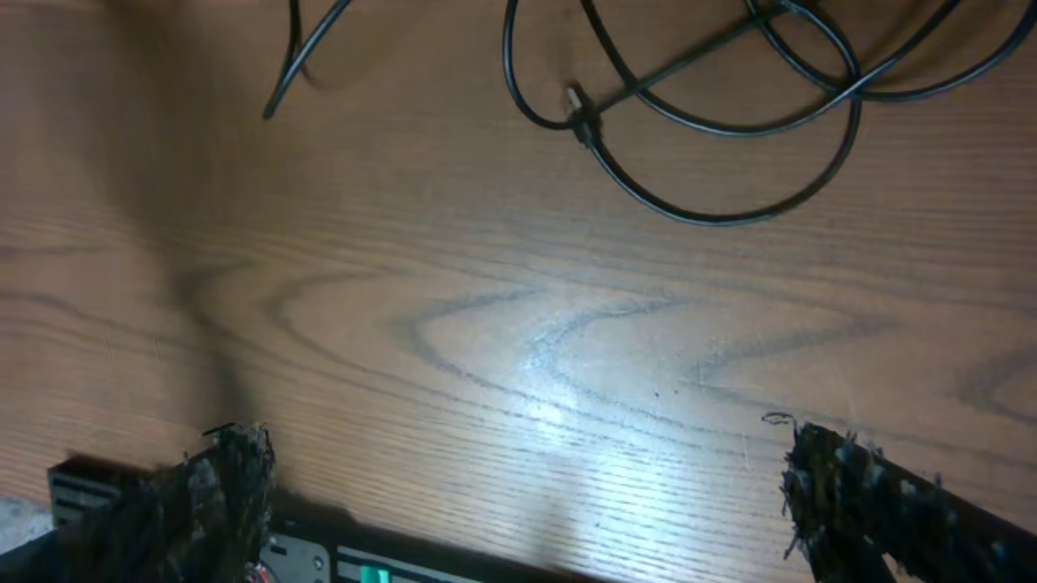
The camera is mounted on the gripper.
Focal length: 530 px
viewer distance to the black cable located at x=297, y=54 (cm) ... 34.5
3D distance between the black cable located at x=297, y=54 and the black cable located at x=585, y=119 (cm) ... 19.7
